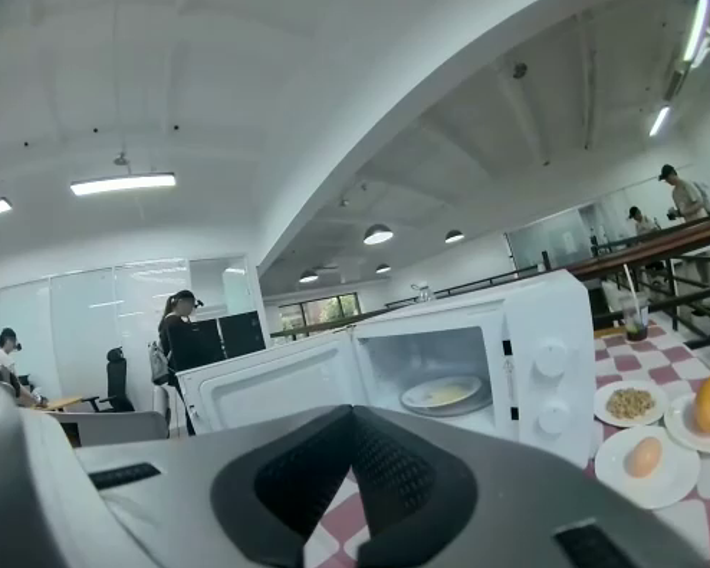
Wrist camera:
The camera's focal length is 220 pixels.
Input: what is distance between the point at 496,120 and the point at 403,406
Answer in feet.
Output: roughly 11.0 feet
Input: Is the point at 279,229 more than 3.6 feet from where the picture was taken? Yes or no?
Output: yes
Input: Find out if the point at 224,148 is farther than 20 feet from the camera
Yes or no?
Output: no
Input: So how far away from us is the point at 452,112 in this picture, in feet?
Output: roughly 6.8 feet
